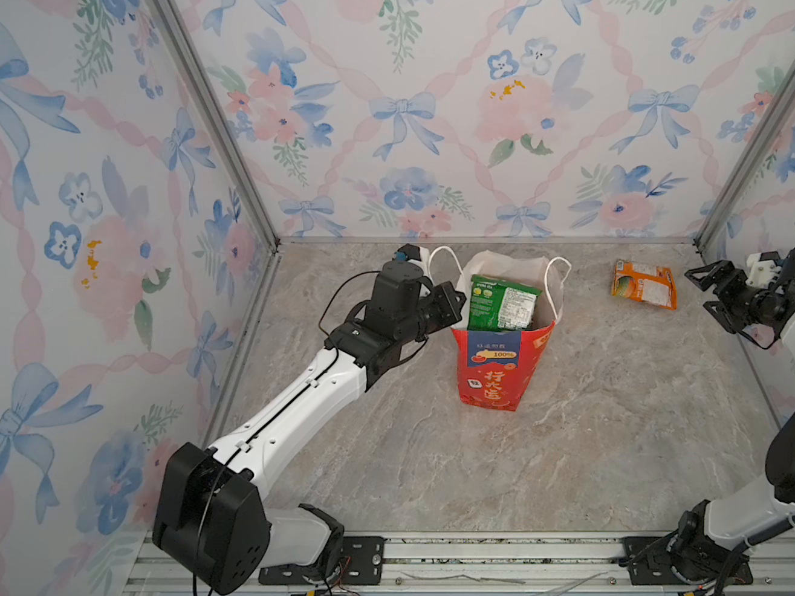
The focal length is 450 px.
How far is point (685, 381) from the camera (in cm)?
97.0
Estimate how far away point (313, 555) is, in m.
0.626
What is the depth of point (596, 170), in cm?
111.3
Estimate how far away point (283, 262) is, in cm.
120.7
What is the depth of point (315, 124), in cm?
100.7
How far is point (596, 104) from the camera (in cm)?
98.0
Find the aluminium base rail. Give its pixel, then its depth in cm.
(432, 579), 74.0 cm
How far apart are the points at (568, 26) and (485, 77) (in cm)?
18.1
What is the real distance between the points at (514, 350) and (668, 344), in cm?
46.2
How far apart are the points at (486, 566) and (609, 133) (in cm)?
91.1
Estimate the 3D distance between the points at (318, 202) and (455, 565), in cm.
88.4
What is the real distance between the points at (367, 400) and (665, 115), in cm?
89.2
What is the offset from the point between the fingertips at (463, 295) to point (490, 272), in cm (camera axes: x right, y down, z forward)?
5.3, -4.3, 7.9
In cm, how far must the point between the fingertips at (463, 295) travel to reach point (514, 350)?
13.2
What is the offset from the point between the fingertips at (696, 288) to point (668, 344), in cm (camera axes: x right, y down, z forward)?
1.0, 13.0, 14.2
